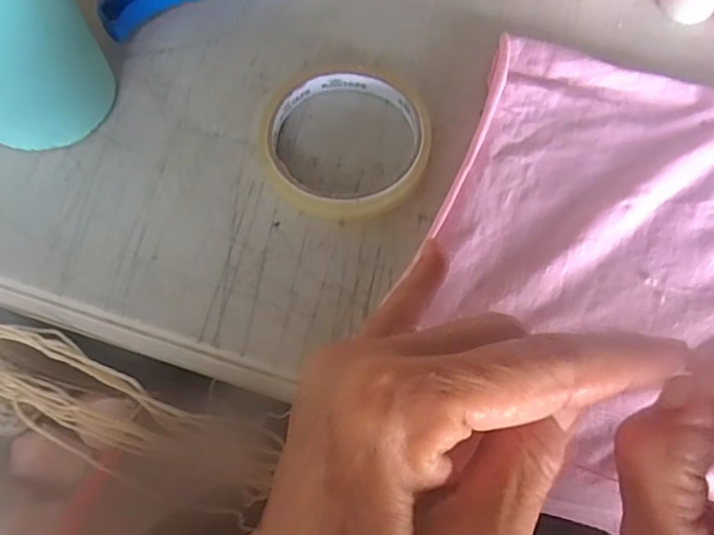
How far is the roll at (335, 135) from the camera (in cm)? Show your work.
Edges: (259, 143), (431, 143)
Real span ≈ 9.0 cm
Apparent span = 431 - 259 = 172 px
Focal length ≈ 590 px
Depth = focal length * real span / apparent span = 590 * 9.0 / 172 = 30.9 cm
